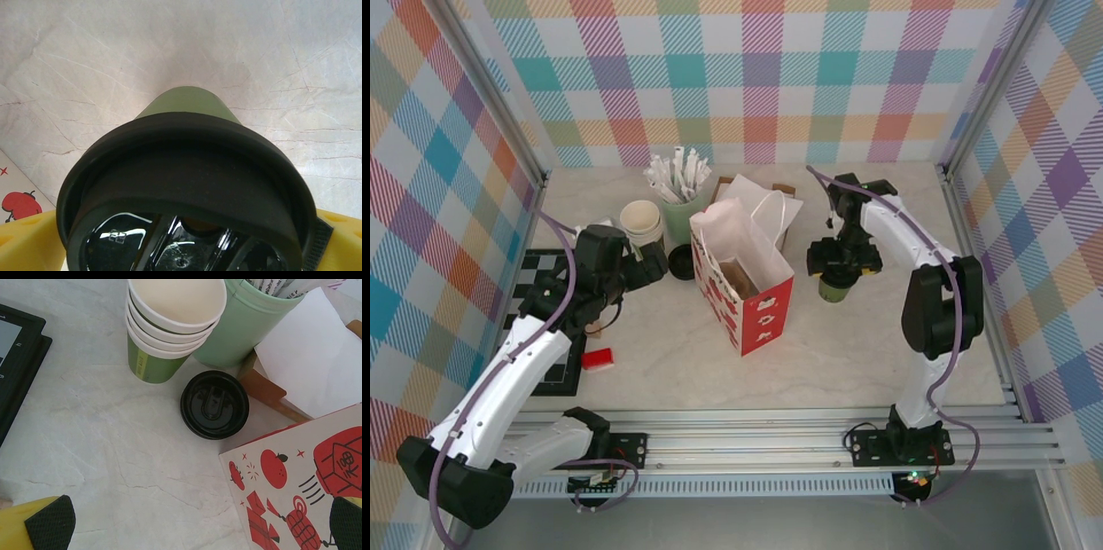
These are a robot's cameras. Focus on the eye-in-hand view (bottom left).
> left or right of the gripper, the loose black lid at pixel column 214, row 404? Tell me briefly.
The loose black lid at pixel column 214, row 404? right.
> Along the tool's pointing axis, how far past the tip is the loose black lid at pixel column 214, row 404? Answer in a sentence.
That'd be 25.6 cm.
